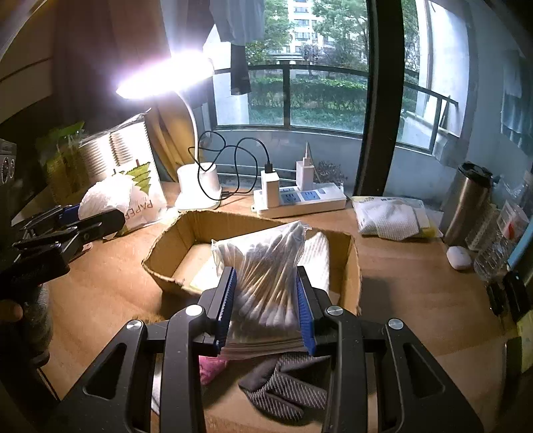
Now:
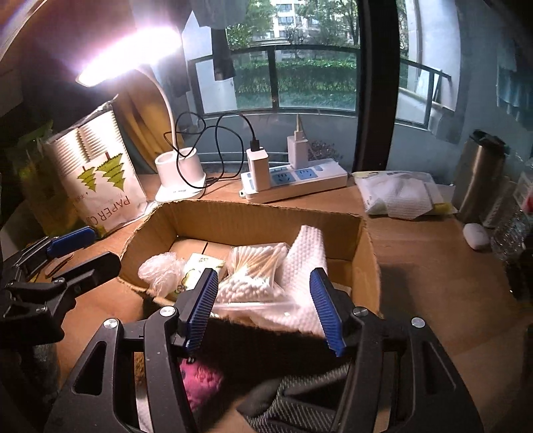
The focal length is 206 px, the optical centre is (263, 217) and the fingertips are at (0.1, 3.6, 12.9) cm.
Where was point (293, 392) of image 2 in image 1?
[288, 368]
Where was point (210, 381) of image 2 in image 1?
[220, 357]
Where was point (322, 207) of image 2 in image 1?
[321, 225]
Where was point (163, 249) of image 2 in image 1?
[183, 250]
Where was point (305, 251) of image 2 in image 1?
[305, 261]
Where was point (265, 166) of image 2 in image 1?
[276, 187]
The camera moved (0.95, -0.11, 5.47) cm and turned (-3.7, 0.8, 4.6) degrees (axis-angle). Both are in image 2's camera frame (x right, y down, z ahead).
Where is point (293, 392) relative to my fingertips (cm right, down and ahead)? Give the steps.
In image 1: (288, 368)
Lens distortion: too large to triangulate
Depth ≈ 11.6 cm
Right of the camera ≈ 2.4 cm
Down from the camera ≈ 13.8 cm
From the fingertips = (right, down, depth) - fingertips = (2.4, 13.8, 11.6) - (0.1, 3.6, 12.9) = (2.3, 10.2, -1.3) cm
Between the fingers? no
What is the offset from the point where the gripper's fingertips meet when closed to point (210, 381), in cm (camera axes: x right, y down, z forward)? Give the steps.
In image 1: (220, 357)
Lens distortion: too large to triangulate
Depth ≈ 13.0 cm
Right of the camera ≈ -4.6 cm
Down from the camera ≈ 14.2 cm
From the fingertips = (right, down, depth) - fingertips = (-4.6, 14.2, 13.0) - (0.1, 3.6, 12.9) = (-4.7, 10.6, 0.1) cm
Between the fingers? no
